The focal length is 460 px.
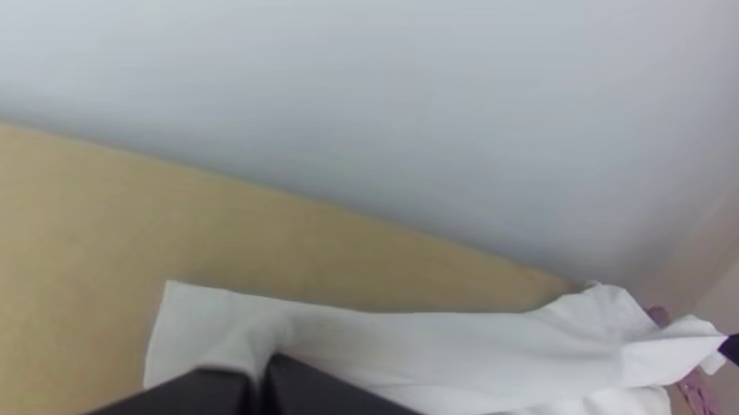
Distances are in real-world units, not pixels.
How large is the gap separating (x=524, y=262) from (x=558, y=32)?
411mm

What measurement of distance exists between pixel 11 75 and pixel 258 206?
0.797 ft

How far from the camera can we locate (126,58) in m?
0.315

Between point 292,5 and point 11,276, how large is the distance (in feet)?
0.953

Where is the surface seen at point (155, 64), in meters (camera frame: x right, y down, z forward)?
(-0.167, -0.121, 0.329)

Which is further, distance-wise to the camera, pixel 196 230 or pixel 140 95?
pixel 140 95

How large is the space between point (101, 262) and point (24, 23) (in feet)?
0.779

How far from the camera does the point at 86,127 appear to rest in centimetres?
33.6

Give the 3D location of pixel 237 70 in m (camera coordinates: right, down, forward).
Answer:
(-0.106, -0.117, 0.361)

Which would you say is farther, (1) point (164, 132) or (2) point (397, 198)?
(2) point (397, 198)

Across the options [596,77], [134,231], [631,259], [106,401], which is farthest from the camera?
[631,259]

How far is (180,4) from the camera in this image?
30.6cm

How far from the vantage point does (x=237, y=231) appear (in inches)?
9.77

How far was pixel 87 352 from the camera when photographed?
141mm

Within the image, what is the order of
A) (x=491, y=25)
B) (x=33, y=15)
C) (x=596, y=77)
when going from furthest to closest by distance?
(x=596, y=77) → (x=491, y=25) → (x=33, y=15)

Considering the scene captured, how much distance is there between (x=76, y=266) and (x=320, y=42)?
27.9 cm

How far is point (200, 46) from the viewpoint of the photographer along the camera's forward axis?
334 mm

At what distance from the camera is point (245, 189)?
28.5 centimetres

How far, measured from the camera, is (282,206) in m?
0.294

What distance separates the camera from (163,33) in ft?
1.035

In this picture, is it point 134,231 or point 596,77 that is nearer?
point 134,231

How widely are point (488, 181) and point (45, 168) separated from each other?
49.3 centimetres

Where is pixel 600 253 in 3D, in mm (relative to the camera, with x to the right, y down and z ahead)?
(482, 80, 851)
